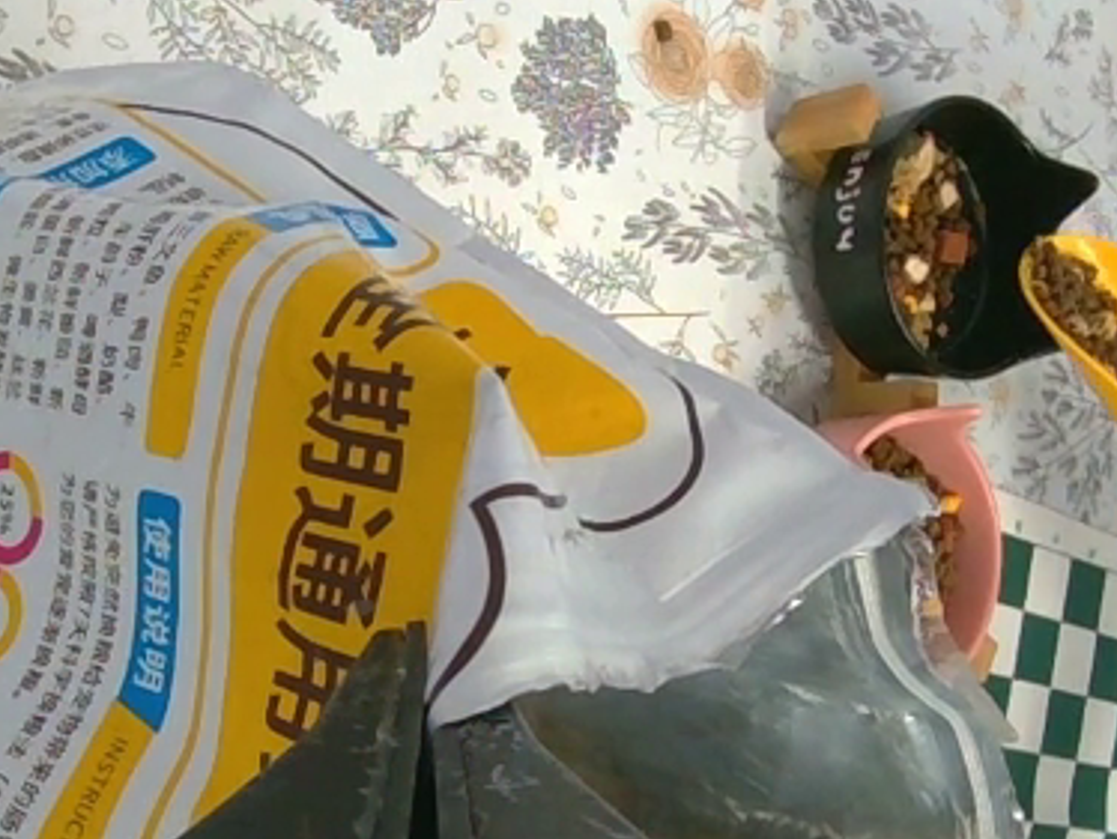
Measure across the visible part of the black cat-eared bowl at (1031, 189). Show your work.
Real size ≈ 13.1 cm
Opposite edges: (911, 375), (981, 103)
Size in the image = √((981 - 911)² + (375 - 103)²) = 281 px
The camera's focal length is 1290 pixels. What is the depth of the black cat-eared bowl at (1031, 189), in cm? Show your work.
Depth = focal length · real size / size in the image = 1290 · 13.1 / 281 = 60.1 cm
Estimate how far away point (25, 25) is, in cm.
39.7
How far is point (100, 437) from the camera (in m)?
0.201
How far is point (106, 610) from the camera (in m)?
0.193
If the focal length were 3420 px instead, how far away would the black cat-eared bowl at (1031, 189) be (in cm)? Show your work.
Depth = focal length · real size / size in the image = 3420 · 13.1 / 281 = 159.4 cm
